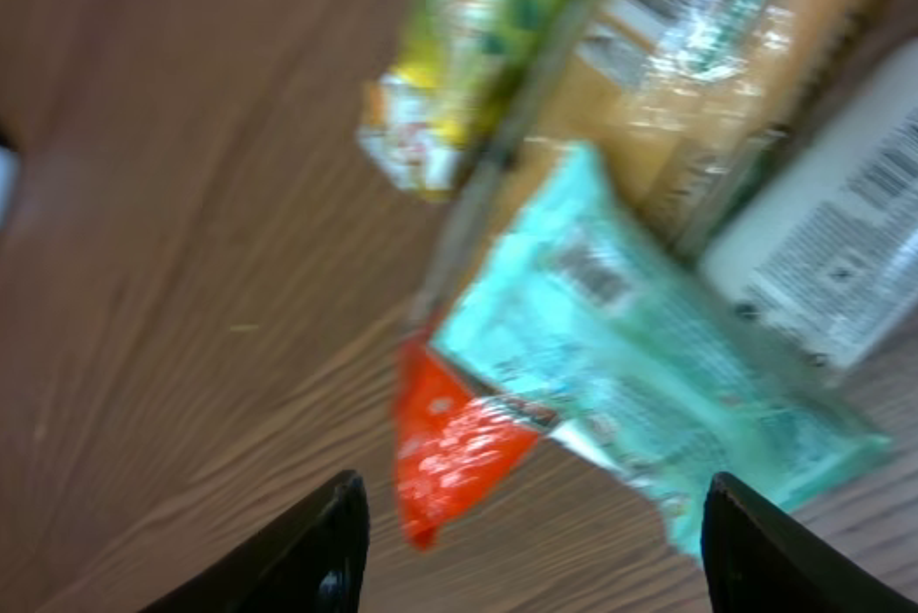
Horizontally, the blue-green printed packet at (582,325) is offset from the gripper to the right.
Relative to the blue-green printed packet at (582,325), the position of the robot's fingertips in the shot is lower.
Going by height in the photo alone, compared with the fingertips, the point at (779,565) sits lower.
